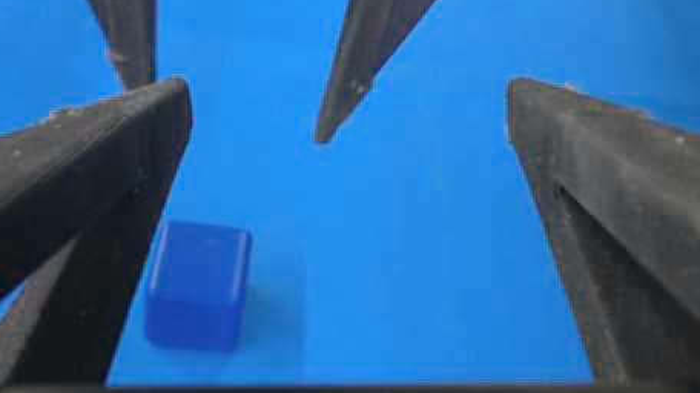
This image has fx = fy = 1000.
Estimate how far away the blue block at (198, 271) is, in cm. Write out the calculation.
Physical size ~ 5.1 cm
Edges: (190, 347), (204, 225)
Apparent size = sqrt((204 - 190)**2 + (347 - 225)**2) = 123 px
Depth = focal length * physical size / apparent size = 1000 * 5.1 / 123 = 41.5 cm
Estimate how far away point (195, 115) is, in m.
0.541
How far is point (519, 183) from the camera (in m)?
0.542
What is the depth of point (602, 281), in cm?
12.4
